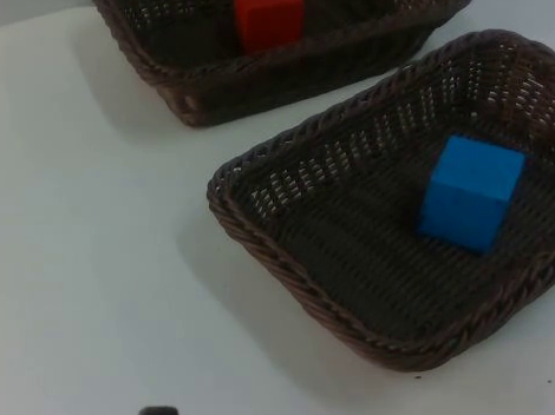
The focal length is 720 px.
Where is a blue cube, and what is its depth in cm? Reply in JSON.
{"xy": [470, 193], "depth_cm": 45.9}
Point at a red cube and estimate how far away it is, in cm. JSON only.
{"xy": [267, 10], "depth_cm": 60.1}
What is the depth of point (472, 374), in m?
0.45
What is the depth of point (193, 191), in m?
0.56
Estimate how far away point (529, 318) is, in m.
0.47
